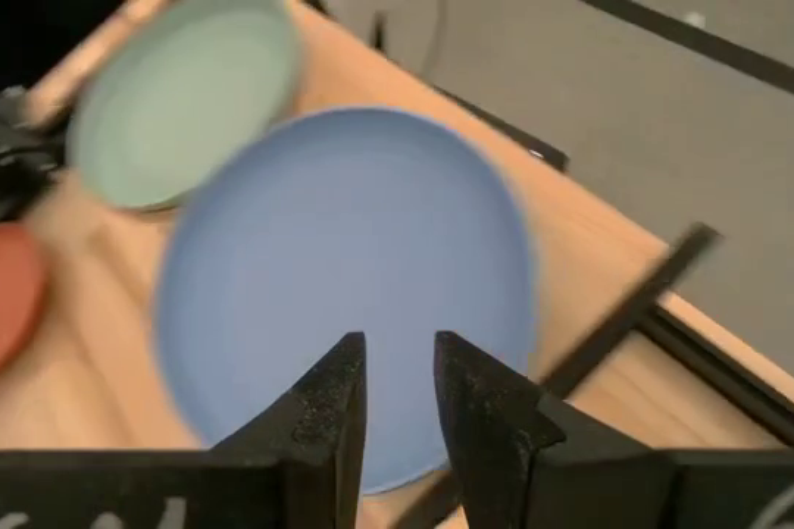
**I want to know how far the bright blue plate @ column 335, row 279 is from the camera. A rough figure will do.**
29cm

**Which way should the end effector shift to line up with the bright blue plate, left or right?**
left

